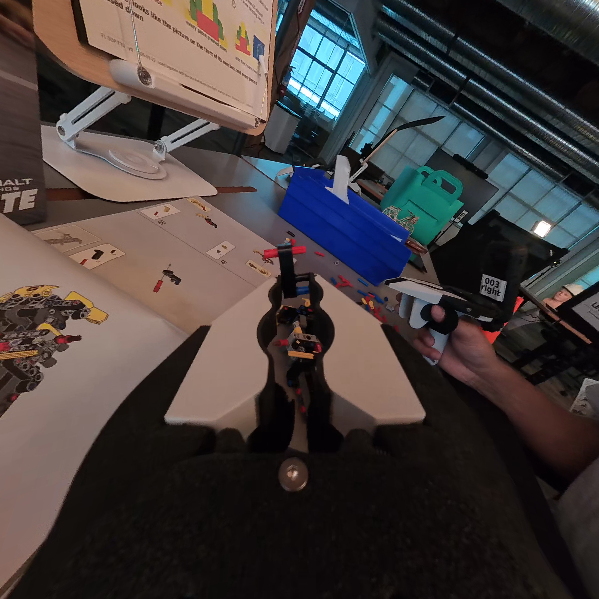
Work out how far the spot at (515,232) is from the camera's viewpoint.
1.172 meters.
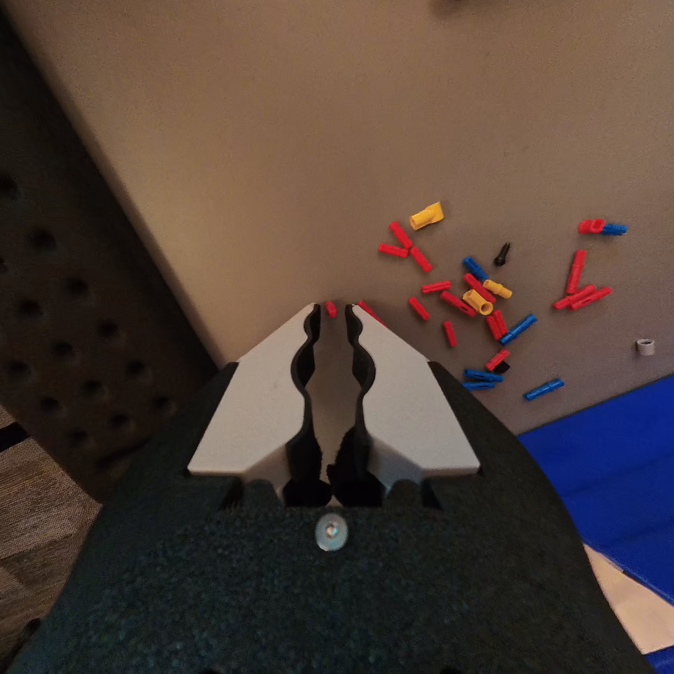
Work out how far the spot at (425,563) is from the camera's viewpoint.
0.046 meters.
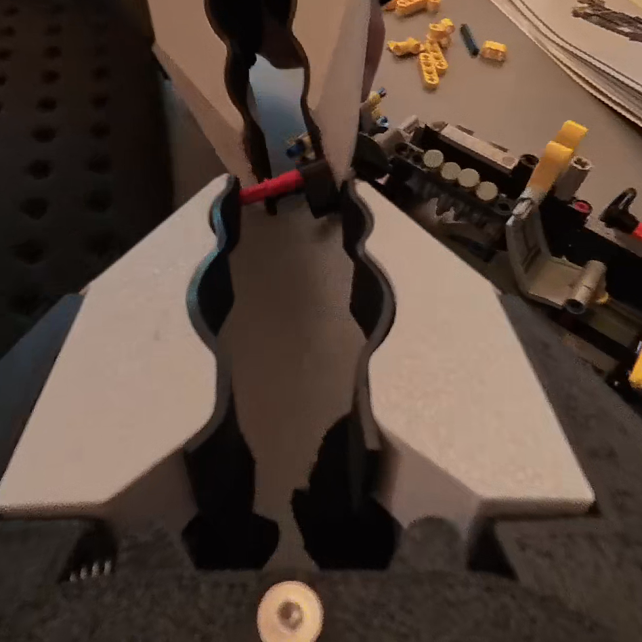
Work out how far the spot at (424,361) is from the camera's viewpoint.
0.084 meters.
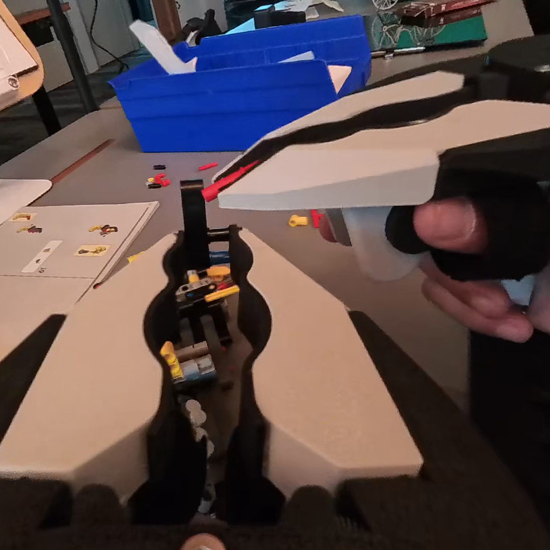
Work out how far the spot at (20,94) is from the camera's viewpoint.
0.452 meters.
